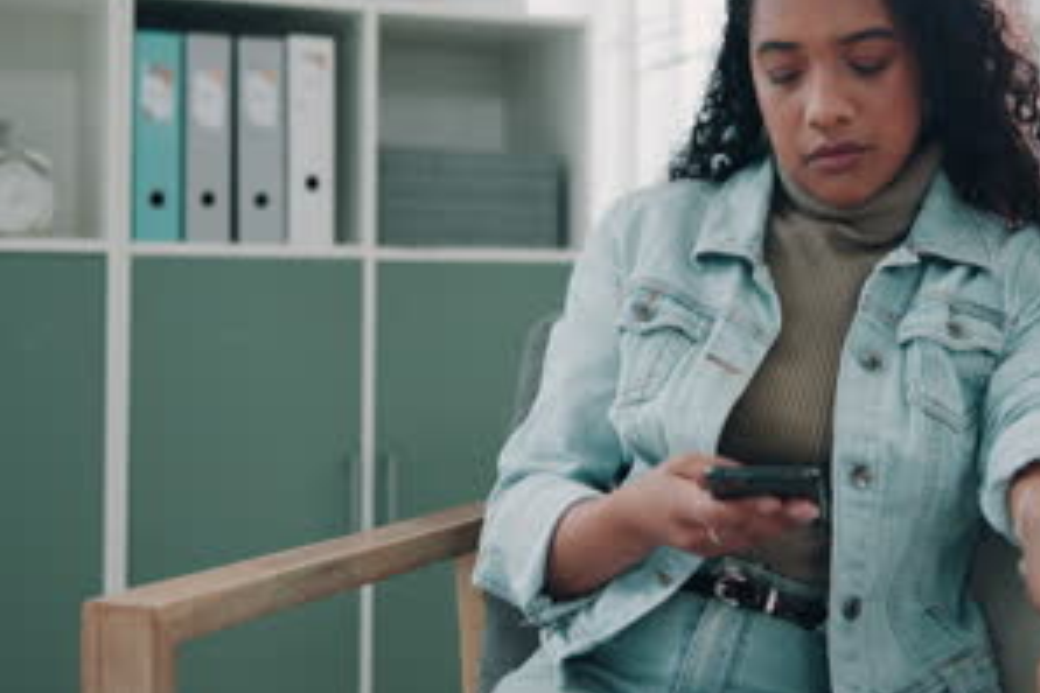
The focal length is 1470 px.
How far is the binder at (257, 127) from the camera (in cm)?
223.6
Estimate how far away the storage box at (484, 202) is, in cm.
237.7
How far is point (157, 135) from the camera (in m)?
2.17
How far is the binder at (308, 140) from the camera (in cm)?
226.8
